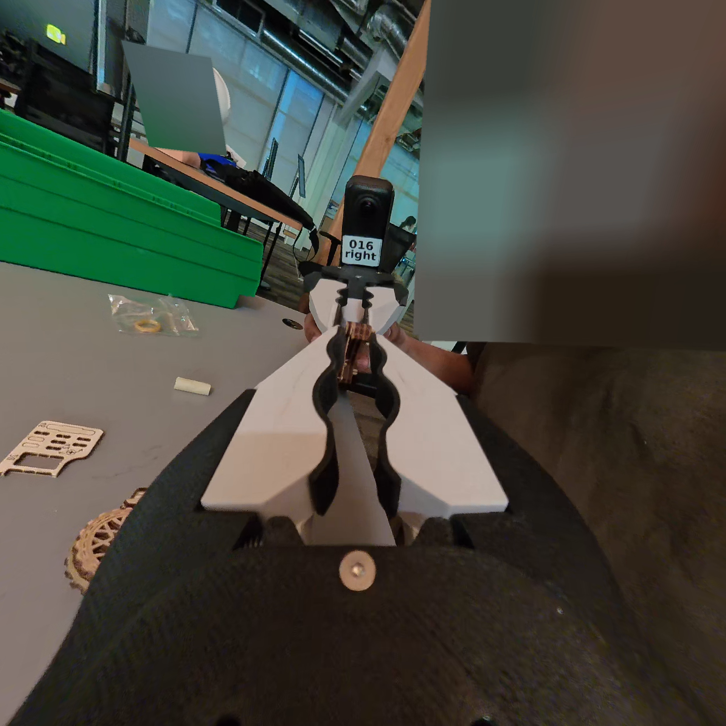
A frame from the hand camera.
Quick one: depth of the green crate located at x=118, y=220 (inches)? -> 11.8 in
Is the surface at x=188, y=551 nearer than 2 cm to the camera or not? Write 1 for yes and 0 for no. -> 0
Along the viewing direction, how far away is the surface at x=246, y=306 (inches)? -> 18.2 in
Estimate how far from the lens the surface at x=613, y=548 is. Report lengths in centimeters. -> 15.6 cm
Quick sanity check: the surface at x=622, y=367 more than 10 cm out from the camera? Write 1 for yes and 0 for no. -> 1
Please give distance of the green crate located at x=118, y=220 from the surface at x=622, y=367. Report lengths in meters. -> 0.447 m
